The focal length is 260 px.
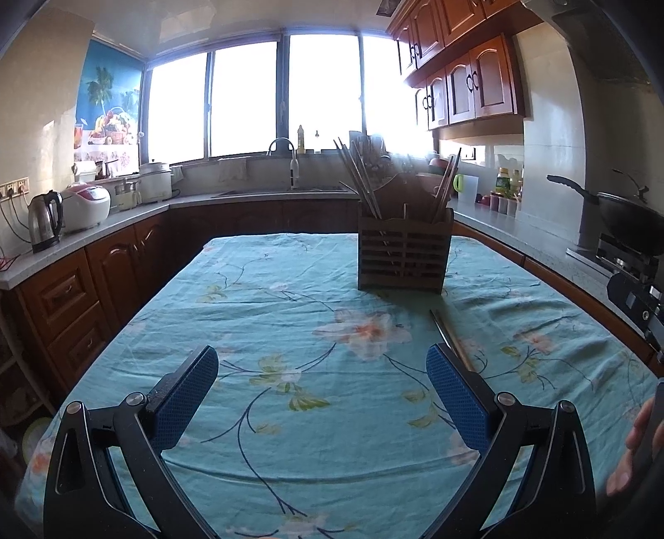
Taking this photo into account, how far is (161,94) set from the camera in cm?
160.8

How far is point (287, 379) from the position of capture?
0.751ft

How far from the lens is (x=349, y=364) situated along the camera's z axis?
0.25 meters

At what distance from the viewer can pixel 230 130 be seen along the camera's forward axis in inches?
72.30

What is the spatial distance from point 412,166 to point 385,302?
1.61 m

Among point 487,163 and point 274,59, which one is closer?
point 487,163

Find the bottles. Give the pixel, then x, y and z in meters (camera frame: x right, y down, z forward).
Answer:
(504,178), at (1.007, -0.508, 1.058)

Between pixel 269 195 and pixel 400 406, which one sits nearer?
pixel 400 406

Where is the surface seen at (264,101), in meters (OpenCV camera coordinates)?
(-0.454, -1.416, 1.755)

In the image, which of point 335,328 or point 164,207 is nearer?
point 335,328

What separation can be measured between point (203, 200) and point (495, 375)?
1511 mm

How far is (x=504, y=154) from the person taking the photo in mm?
1078

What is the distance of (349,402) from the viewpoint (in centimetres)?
20.1

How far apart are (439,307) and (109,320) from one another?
1.18 meters

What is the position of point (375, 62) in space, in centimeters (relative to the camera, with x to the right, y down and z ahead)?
(48.1, -181.2, 162.1)

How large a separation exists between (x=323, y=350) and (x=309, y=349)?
0.050ft

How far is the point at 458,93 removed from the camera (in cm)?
102.5

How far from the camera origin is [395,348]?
0.879ft
